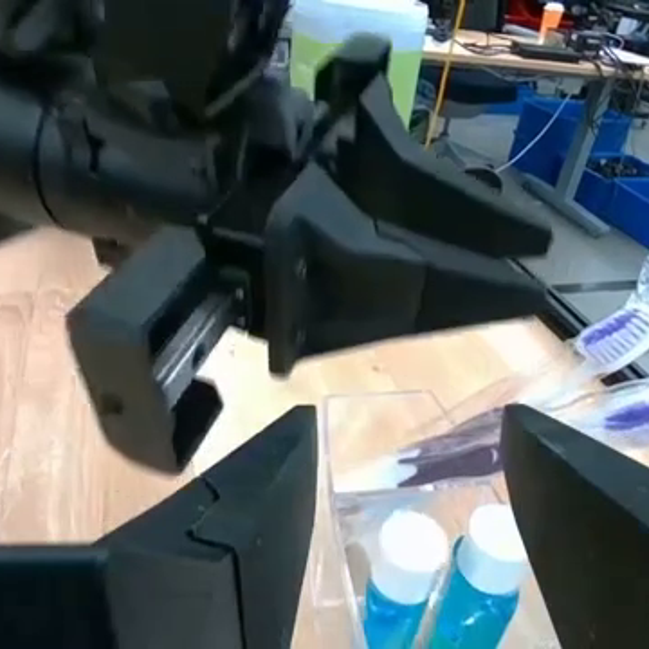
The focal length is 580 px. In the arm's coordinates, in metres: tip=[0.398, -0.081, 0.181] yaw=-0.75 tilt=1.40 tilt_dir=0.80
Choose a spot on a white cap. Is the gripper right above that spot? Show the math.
White cap: at (411, 538)
Spot straight below the gripper: below the picture
Offset right in the picture ≈ 0.018 m
Offset up in the picture ≈ 0.043 m
Picture right, in the arm's axes = (cos(yaw), sin(yaw)) = (cos(-0.75), sin(-0.75)) = (0.732, -0.682)
Picture up, in the arm's axes = (-sin(yaw), cos(yaw)) = (0.682, 0.732)
Move = offset right · picture right + offset up · picture up = 0.018 · (0.732, -0.682) + 0.043 · (0.682, 0.732) = (0.043, 0.019) m
Goal = tip + move = (0.398, -0.081) + (0.043, 0.019) = (0.441, -0.062) m
Distance to move = √(0.043² + 0.019²) = 0.047 m
Lined up (within 0.02 m)? 0.047 ≥ 0.02, so no
